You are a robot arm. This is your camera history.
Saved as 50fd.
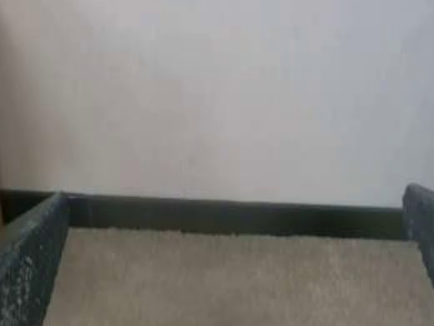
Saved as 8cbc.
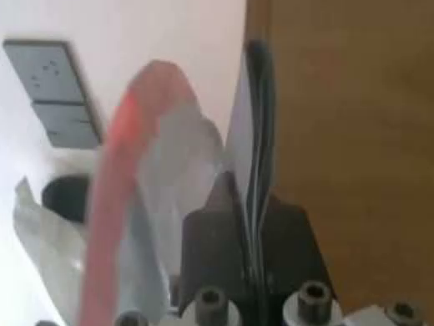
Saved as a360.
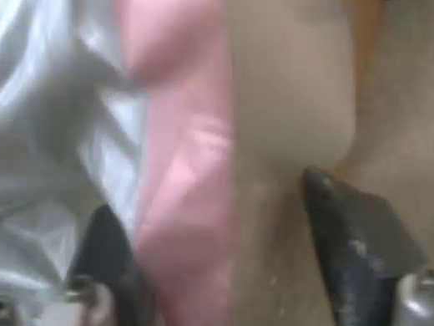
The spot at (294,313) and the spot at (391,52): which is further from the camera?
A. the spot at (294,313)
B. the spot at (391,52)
B.
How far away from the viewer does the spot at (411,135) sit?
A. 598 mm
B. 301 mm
A.
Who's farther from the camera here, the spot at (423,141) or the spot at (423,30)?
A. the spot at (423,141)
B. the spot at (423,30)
B.
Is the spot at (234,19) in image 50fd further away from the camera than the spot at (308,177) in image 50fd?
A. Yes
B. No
B.
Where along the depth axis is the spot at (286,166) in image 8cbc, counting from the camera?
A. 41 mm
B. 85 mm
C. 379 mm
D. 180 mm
D.
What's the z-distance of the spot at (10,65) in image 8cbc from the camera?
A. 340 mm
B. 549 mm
B.
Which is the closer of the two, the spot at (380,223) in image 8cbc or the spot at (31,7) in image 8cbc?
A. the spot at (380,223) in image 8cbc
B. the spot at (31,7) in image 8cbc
A.
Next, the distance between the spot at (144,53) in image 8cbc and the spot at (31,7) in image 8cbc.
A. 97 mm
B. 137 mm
B.
